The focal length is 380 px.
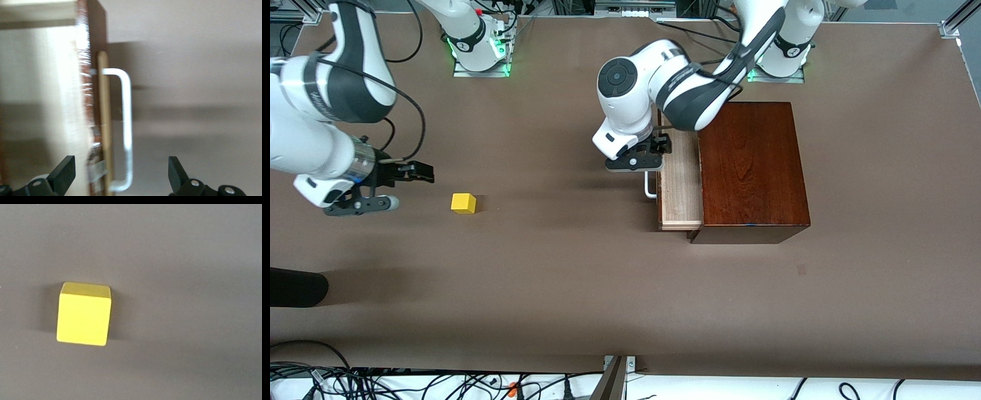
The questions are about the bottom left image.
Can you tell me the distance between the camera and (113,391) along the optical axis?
443mm

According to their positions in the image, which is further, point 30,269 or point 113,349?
point 113,349

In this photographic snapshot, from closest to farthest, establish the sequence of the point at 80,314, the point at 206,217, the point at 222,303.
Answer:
the point at 80,314 → the point at 206,217 → the point at 222,303

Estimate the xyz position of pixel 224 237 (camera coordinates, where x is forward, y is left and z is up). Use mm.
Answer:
(400, -93, 65)

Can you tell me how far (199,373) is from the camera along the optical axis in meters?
0.444

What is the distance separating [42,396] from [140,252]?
0.203 metres

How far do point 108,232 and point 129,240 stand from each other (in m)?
0.023

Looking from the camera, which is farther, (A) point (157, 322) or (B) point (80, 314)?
(A) point (157, 322)

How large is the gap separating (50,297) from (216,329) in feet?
0.602

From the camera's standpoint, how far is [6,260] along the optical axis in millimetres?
388

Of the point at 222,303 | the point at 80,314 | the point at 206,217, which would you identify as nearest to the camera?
the point at 80,314

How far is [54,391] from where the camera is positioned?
1.436 ft

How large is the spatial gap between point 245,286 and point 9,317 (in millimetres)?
256

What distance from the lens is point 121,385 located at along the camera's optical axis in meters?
0.441

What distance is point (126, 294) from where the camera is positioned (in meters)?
0.410

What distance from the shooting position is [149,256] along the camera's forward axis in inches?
15.73

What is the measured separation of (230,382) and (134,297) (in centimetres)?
15.1

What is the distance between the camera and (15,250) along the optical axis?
38.6cm

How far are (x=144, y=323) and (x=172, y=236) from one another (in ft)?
0.322

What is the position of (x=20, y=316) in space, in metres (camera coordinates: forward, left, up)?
(0.408, 0.121, -0.016)

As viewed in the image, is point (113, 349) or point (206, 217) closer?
point (206, 217)

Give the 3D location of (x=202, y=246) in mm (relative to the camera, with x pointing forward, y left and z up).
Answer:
(401, -72, 57)

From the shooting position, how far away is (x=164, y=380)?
0.443 metres
